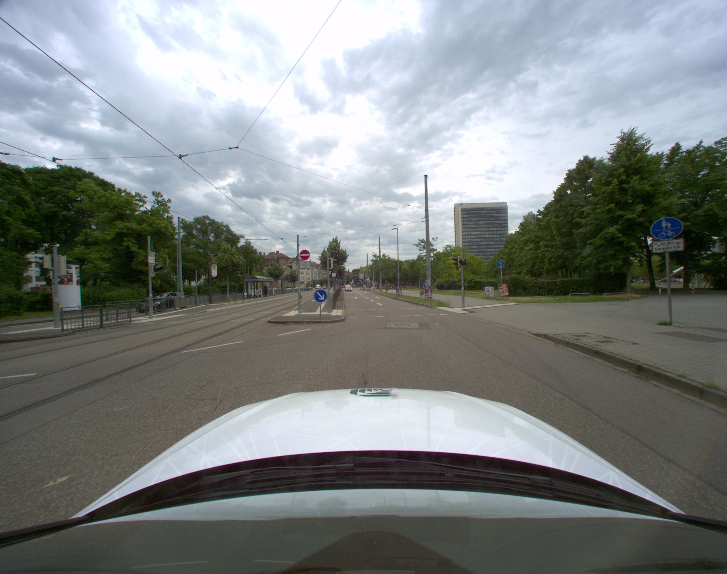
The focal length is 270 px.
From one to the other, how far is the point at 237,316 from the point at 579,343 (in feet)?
50.0

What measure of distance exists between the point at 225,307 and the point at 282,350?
59.1ft

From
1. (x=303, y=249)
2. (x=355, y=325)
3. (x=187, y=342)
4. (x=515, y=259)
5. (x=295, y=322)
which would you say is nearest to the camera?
(x=187, y=342)

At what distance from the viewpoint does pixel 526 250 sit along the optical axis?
40.0 metres

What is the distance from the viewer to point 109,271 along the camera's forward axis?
85.6 feet

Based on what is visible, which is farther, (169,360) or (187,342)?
(187,342)

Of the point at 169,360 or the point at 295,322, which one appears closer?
the point at 169,360

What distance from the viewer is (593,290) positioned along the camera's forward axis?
22445 mm

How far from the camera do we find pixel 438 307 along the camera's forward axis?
58.4 ft

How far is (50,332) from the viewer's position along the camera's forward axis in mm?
9532

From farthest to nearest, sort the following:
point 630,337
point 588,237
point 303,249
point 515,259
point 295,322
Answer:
point 515,259
point 588,237
point 303,249
point 295,322
point 630,337

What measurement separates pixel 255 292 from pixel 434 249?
2794 cm

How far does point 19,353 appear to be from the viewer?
7.12 meters

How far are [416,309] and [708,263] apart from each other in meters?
31.6

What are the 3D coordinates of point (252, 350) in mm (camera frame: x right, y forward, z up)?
(-2859, 6663, -1577)

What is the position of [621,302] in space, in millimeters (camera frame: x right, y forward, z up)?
(14680, 15805, -990)

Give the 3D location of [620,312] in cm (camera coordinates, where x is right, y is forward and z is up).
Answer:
(1013, 1094, -107)

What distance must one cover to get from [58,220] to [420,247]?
4719 centimetres

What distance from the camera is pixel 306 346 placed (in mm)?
7070

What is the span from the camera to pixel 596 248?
2126 cm

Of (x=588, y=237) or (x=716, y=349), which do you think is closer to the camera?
(x=716, y=349)

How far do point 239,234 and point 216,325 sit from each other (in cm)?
4150

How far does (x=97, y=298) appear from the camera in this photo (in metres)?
23.9
